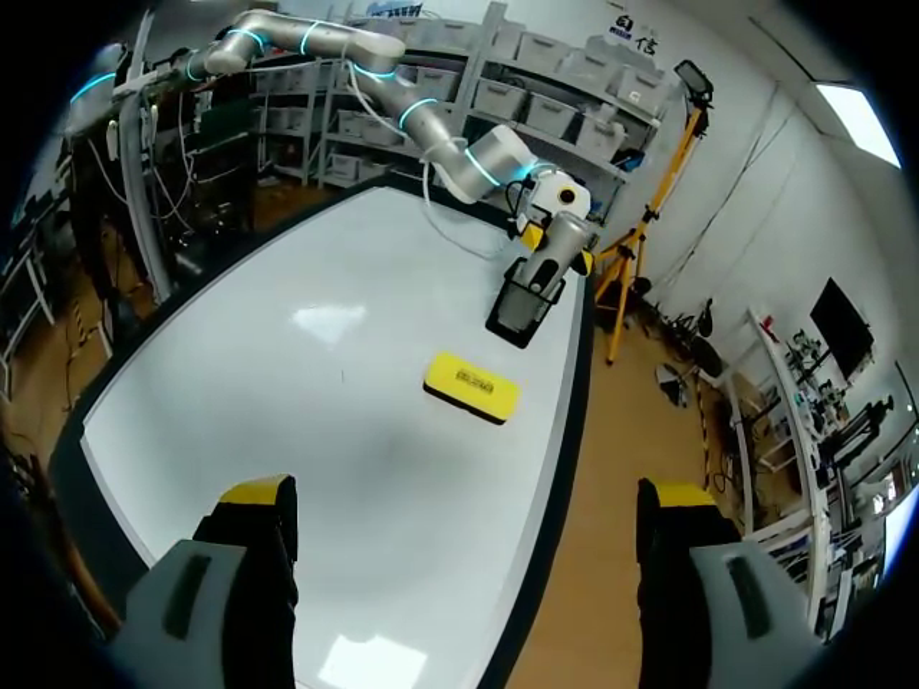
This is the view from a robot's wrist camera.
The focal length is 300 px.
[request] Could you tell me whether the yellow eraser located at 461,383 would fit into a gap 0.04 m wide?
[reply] No
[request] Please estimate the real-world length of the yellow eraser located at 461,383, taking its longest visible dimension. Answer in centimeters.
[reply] 10.7 cm
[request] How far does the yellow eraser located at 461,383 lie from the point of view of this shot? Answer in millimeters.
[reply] 344 mm
